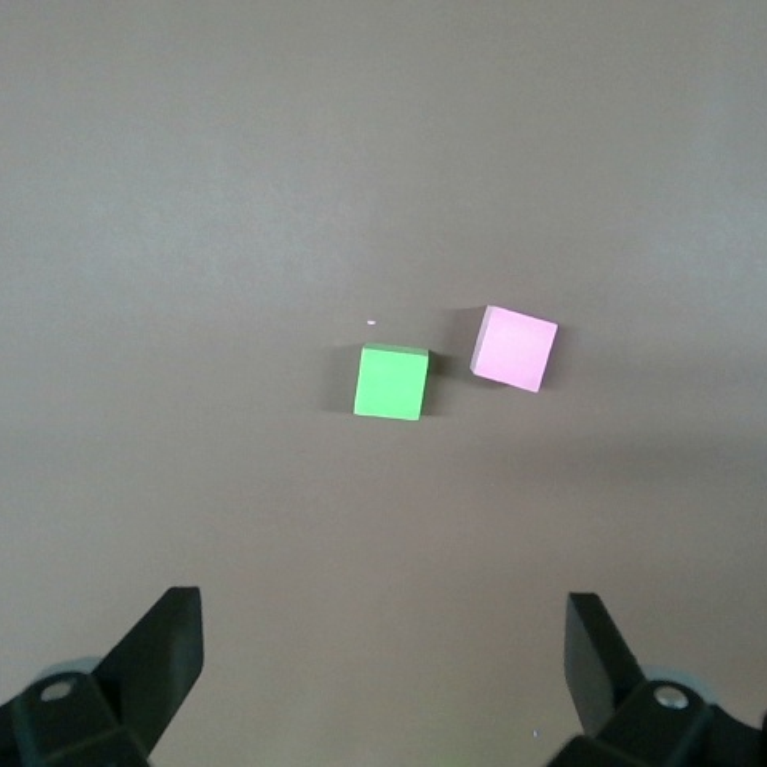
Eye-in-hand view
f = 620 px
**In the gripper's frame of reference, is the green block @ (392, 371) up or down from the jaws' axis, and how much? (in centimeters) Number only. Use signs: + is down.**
-4.5

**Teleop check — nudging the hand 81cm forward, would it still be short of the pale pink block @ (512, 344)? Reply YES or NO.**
NO

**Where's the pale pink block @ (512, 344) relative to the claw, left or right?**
right

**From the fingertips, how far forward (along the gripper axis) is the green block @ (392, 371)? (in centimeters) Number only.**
39.2

